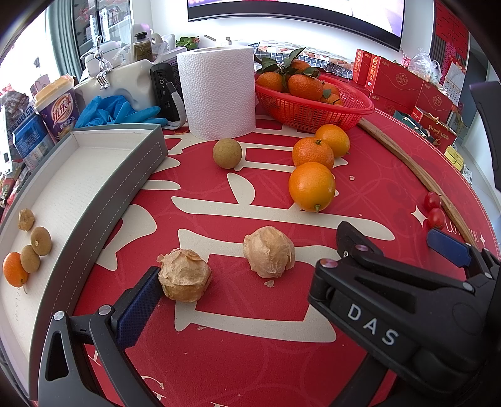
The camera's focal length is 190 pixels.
The scene depth at the round brown-green fruit @ (227, 151) is fifteen centimetres.
Looking at the paper towel roll and the basket, the one further back is the basket.
